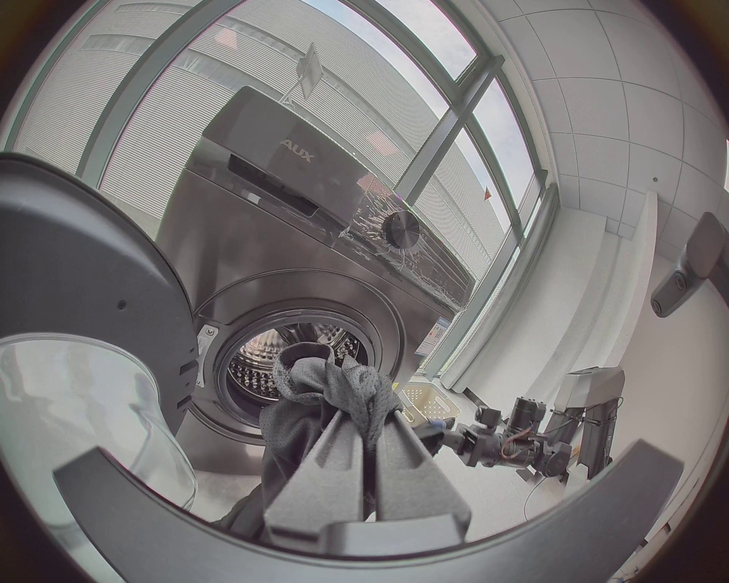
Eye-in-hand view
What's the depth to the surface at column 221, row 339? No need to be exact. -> 25 centimeters
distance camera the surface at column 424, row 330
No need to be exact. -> 44 centimeters
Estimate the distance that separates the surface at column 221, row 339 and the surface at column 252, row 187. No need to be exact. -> 22 centimeters
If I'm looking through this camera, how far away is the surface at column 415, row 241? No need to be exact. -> 30 centimeters
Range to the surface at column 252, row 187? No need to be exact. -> 19 centimeters
